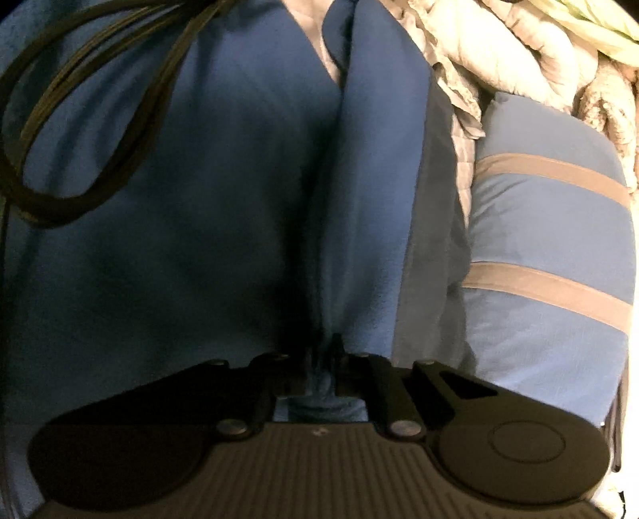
How far is the point at (560, 171) from where the picture was taken?

32.5 centimeters.

I want the one farther from the camera, the point at (308, 151) or the point at (485, 320).

The point at (485, 320).

Tell me how far into the scene the point at (565, 335) sits, measured from the camera.

26.9 centimeters.

How far does the point at (552, 203) lie from the point of view of this shot?

32.2 centimeters.

What depth would a depth sensor at the camera report for the point at (562, 209)?

31.2 centimeters.

What's the distance from my viewpoint to the point at (461, 48)?

34.2 centimeters.

Measure the point at (560, 171) to the point at (565, 335), straight line.

25.4 centimeters.

Measure the point at (562, 209) to the point at (308, 151), straight line.

40.2 centimeters.

